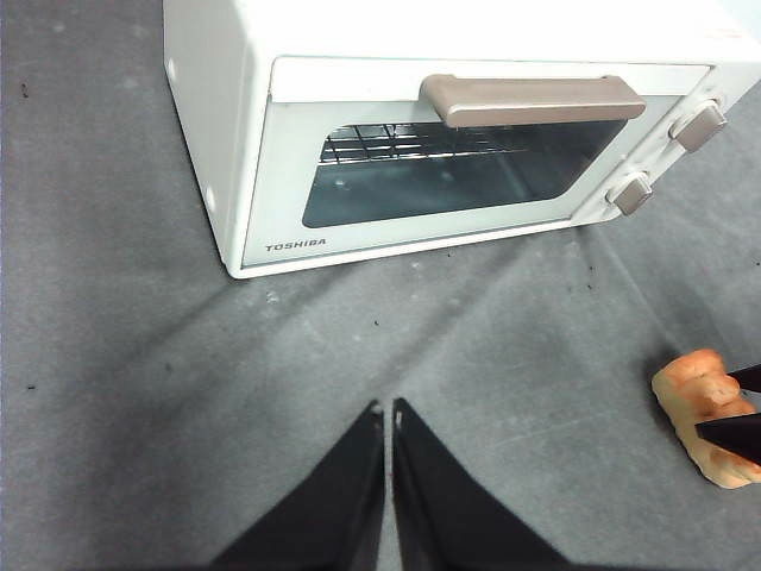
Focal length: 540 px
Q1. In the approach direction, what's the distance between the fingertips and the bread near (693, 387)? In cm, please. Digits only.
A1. 24.8

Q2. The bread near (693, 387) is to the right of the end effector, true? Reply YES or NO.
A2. YES

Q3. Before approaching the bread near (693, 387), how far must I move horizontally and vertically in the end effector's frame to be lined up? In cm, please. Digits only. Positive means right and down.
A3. [23.3, 14.7]

